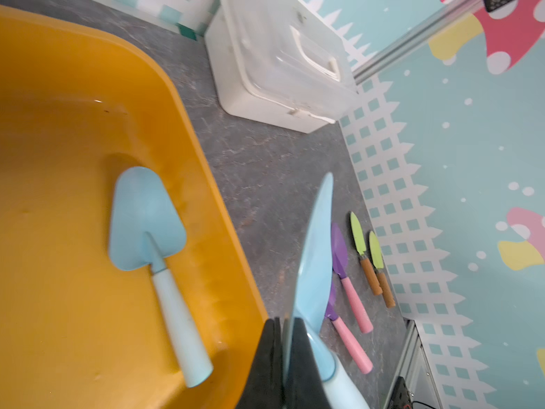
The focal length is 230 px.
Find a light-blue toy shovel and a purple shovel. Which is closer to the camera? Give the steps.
Light-blue toy shovel: pixel (147, 233), depth ~ 23.9 cm
Purple shovel: pixel (358, 354), depth ~ 42.1 cm
Depths: 23.9 < 42.1
Answer: light-blue toy shovel
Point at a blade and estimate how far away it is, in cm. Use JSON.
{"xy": [358, 235], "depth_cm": 59.6}
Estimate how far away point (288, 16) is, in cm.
33.5
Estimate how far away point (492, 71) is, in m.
0.546
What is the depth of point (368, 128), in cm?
74.2
